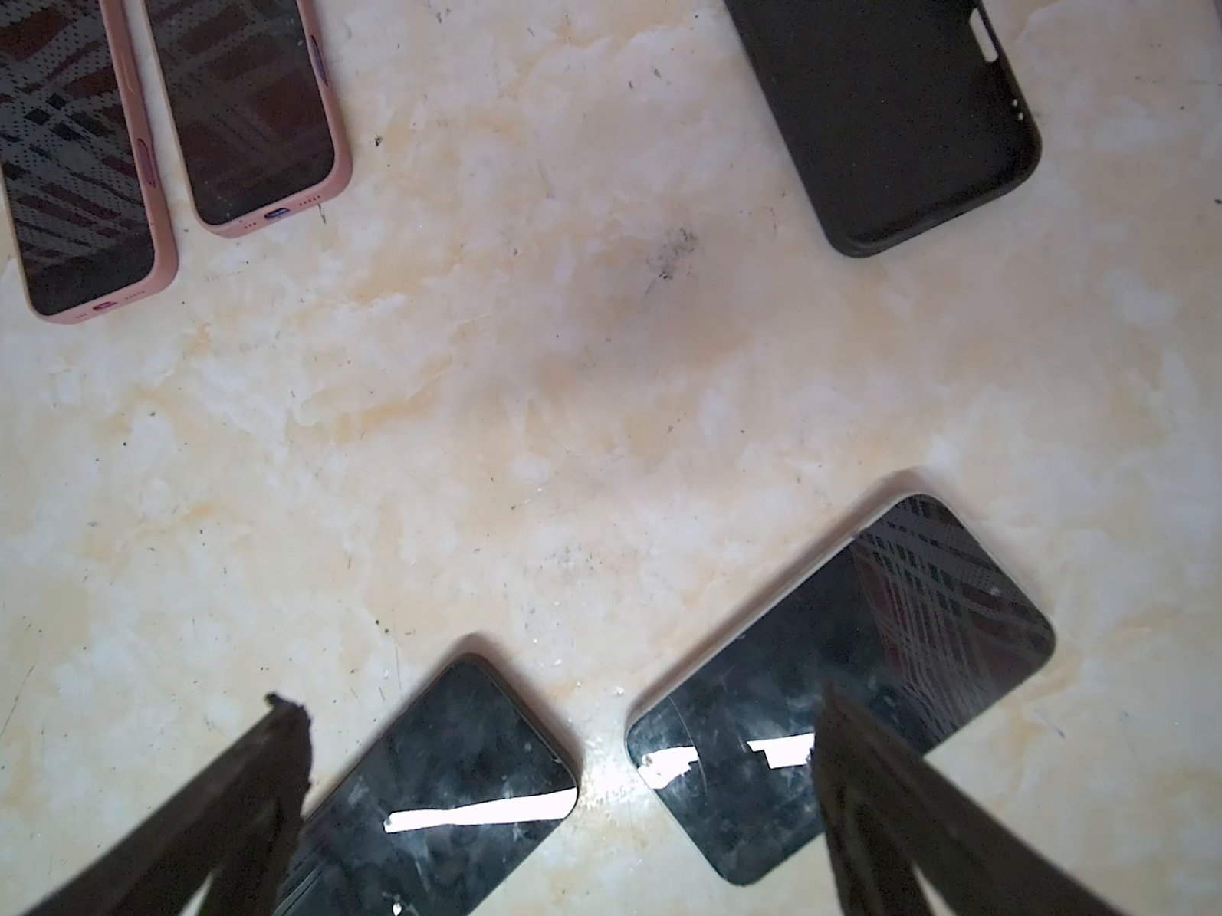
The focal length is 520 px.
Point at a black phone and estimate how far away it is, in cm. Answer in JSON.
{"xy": [906, 624], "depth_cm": 18.3}
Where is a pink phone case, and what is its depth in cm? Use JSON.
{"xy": [119, 36], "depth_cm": 23.7}
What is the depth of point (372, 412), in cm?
22.3
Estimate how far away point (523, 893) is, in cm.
21.2
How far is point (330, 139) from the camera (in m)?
0.217
